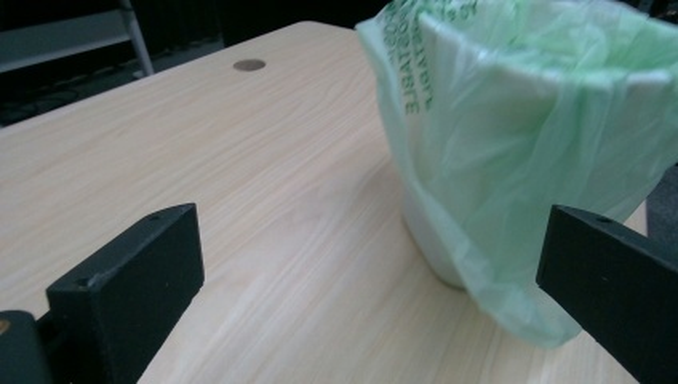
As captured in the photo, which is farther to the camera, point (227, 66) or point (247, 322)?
point (227, 66)

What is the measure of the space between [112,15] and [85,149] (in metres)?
2.214

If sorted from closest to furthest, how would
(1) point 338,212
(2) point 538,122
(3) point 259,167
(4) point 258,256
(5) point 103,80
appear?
1. (2) point 538,122
2. (4) point 258,256
3. (1) point 338,212
4. (3) point 259,167
5. (5) point 103,80

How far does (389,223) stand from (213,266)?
142 mm

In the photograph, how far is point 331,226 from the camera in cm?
28.7

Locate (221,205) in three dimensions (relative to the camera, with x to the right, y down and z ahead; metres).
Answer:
(-0.102, 0.012, 0.302)

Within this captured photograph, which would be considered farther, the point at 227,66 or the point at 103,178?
the point at 227,66

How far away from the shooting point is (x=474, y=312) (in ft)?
0.758

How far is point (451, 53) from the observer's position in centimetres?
16.4

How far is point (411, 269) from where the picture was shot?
25.6cm

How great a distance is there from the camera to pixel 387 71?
0.666 feet

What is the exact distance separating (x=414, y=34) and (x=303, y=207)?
6.61 inches

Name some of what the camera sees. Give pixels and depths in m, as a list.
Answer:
- bagged bin (530, 135): 0.149 m

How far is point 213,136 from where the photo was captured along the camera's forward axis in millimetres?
383

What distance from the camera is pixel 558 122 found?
0.140 meters

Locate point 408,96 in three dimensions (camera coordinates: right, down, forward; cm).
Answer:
(3.9, -5.3, 19.3)

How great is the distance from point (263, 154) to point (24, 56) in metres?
2.089

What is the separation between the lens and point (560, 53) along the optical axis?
0.688ft
